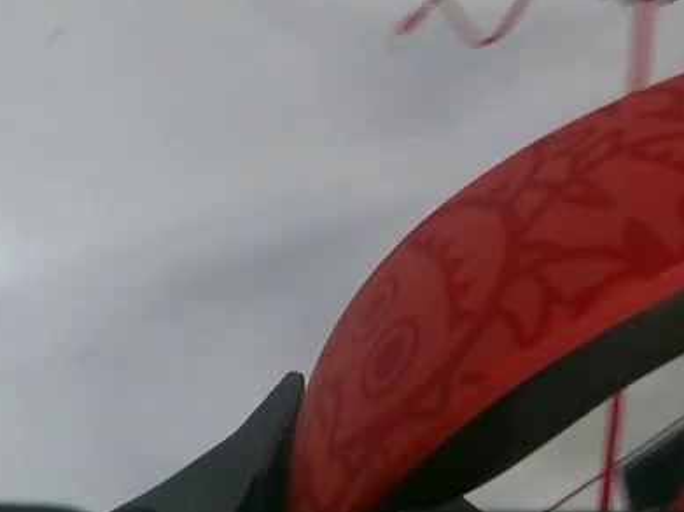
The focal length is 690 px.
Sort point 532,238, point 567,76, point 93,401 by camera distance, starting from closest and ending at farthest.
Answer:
1. point 532,238
2. point 93,401
3. point 567,76

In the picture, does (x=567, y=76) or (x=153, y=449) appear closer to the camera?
(x=153, y=449)

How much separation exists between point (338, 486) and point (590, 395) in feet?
0.090

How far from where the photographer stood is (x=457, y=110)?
517mm

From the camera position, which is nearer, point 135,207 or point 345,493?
point 345,493

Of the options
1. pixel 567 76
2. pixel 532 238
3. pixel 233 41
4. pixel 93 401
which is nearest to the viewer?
pixel 532 238

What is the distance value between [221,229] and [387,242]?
119mm

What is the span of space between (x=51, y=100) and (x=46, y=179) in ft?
0.143

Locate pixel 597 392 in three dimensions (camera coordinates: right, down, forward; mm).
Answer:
(24, 13, 64)

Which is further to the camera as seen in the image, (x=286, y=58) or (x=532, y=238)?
(x=286, y=58)

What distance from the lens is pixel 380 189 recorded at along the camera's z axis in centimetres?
48.1

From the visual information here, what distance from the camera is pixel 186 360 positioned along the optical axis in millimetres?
408

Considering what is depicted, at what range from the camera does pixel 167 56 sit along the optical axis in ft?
1.368

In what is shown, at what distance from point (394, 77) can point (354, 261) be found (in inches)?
5.29

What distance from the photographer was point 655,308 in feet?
0.185

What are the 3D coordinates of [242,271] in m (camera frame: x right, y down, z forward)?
(-0.062, 0.010, 0.428)

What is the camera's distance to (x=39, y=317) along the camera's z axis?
1.220 ft

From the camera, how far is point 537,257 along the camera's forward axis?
0.066 m

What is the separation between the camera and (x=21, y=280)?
1.212ft

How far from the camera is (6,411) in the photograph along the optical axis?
360mm

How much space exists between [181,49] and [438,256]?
377 millimetres

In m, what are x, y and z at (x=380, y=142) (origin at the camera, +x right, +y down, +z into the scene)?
(0.027, -0.078, 0.483)

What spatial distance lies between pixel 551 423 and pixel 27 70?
0.385 m
